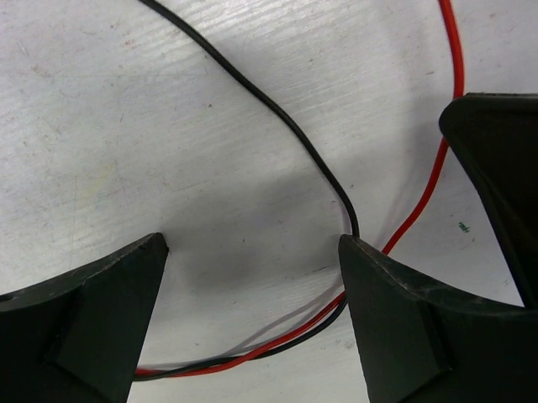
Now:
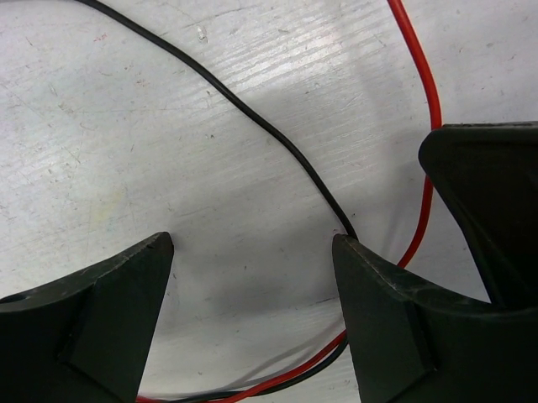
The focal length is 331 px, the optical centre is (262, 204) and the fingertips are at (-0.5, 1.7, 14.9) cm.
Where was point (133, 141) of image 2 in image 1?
[122, 110]
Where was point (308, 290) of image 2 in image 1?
[306, 260]
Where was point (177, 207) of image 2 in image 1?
[173, 182]
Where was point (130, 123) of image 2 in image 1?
[119, 90]
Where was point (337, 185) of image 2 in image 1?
[336, 157]
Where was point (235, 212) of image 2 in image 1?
[234, 186]
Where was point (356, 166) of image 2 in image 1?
[357, 138]
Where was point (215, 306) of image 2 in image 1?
[212, 280]
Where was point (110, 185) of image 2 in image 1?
[97, 159]
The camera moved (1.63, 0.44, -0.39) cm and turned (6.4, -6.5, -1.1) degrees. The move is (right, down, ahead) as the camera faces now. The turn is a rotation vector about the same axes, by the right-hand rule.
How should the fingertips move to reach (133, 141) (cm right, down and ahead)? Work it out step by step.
Same point in image 1: (122, 110)
Lens distortion: small
Without the rotation = (122, 110) rotated by (-6.4, 6.5, 1.1) degrees = (169, 150)
Disparity in x = 169 - 133 = 36 px
Pixels from centre = 169 - 262 = -93 px
Depth = (focal length * move right - pixels from centre * move ahead) / disparity = (331 * 1.63 - (-93) * (-0.39)) / 36 = (539.53 - 36.27) / 36 = 503.26 / 36 = 14.0 cm
Right of the camera = (x - centre x) * depth / focal length = (133 - 262) * 14.0 / 331 = -5.5 cm
Down from the camera = (y - centre y) * depth / focal length = (141 - 204) * 14.0 / 331 = -2.7 cm
Offset = (right, down, depth) - fingertips = (-5.5, -2.7, 14.0) - (-0.5, 1.7, 14.9) = (-5.0, -4.4, -0.9) cm
Would the fingertips close on that exact spot? no
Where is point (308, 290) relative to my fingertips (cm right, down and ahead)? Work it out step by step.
Same point in image 1: (306, 260)
Lens distortion: small
Without the rotation = (306, 260) rotated by (-6.4, 6.5, 1.1) degrees = (345, 302)
Disparity in x = 345 - 308 = 37 px
Pixels from centre = 345 - 262 = 83 px
Depth = (focal length * move right - pixels from centre * move ahead) / disparity = (331 * 1.63 - 83 * (-0.39)) / 37 = (539.53 - (-32.37)) / 37 = 571.9 / 37 = 15.5 cm
Right of the camera = (x - centre x) * depth / focal length = (308 - 262) * 15.5 / 331 = 2.2 cm
Down from the camera = (y - centre y) * depth / focal length = (290 - 204) * 15.5 / 331 = 4.0 cm
Offset = (right, down, depth) - fingertips = (2.2, 4.0, 15.5) - (-0.5, 1.7, 14.9) = (2.7, 2.3, 0.6) cm
Would the fingertips close on that exact spot? no
